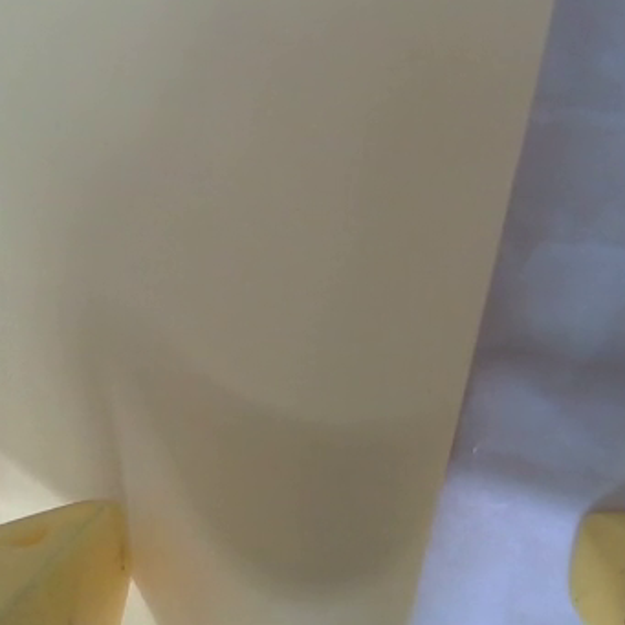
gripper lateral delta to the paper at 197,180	2 centimeters to the left
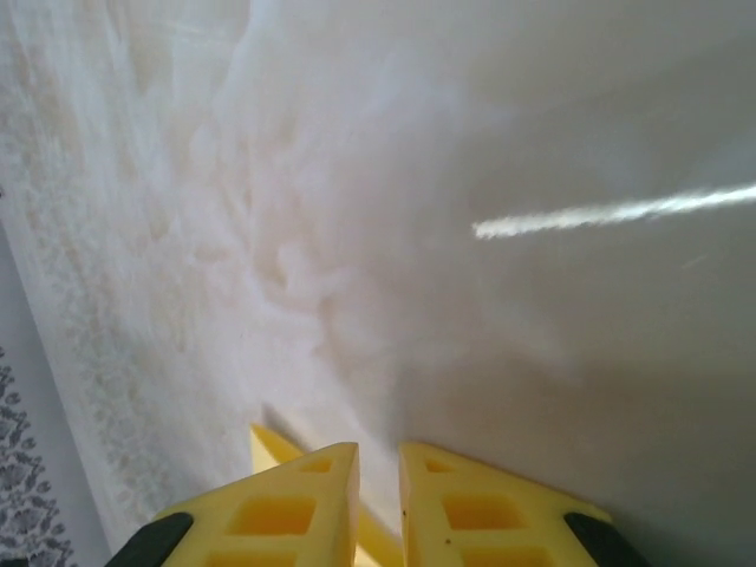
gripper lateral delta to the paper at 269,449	3 centimeters to the left
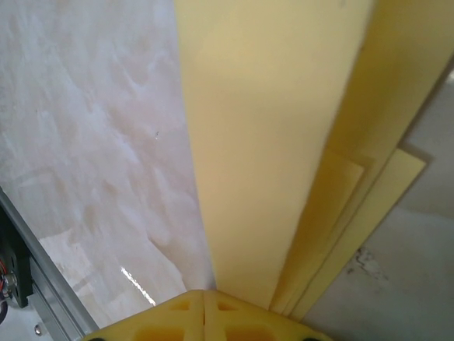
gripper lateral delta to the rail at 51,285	11 centimeters to the left
